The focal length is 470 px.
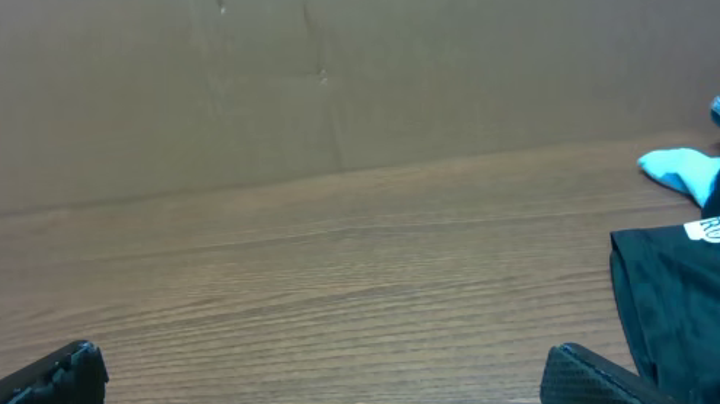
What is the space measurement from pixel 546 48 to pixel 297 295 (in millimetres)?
394

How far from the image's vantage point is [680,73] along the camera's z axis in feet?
1.813

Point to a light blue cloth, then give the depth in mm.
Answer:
[681, 166], 468 mm

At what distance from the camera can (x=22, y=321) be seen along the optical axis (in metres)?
0.451

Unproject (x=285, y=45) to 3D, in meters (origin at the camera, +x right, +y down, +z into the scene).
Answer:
(-0.091, -0.191, 0.568)

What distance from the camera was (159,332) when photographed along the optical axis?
15.90 inches

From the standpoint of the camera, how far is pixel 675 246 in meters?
0.369

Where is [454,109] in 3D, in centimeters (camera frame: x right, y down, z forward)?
(11.5, -11.4, 59.2)

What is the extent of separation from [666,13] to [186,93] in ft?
1.857

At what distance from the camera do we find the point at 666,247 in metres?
0.372

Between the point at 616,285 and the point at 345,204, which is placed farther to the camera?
the point at 345,204

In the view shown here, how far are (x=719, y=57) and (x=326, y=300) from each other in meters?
0.504

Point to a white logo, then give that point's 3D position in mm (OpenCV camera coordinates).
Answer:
(714, 230), at (260, 21, 366)

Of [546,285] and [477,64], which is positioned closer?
[546,285]

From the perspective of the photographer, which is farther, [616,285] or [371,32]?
[371,32]

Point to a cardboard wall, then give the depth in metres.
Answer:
(297, 53), 0.572 metres

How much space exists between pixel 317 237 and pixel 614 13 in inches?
15.83

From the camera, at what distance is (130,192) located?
27.19 inches

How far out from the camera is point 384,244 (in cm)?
46.8

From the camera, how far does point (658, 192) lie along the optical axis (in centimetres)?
46.8
